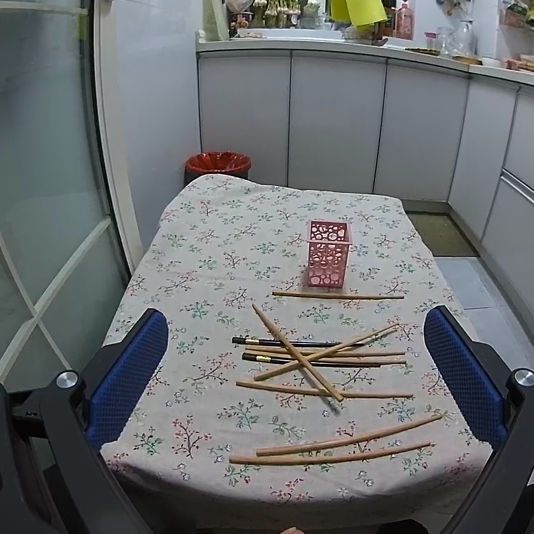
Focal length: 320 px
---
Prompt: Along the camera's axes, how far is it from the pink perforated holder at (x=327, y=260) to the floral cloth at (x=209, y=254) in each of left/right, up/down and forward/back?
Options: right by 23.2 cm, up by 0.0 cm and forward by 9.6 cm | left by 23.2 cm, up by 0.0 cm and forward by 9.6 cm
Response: left by 23.2 cm, up by 0.0 cm and forward by 9.6 cm

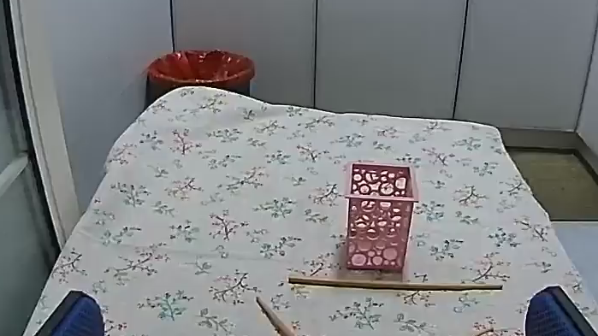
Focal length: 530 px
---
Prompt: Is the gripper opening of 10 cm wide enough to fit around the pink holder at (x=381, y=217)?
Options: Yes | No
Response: Yes

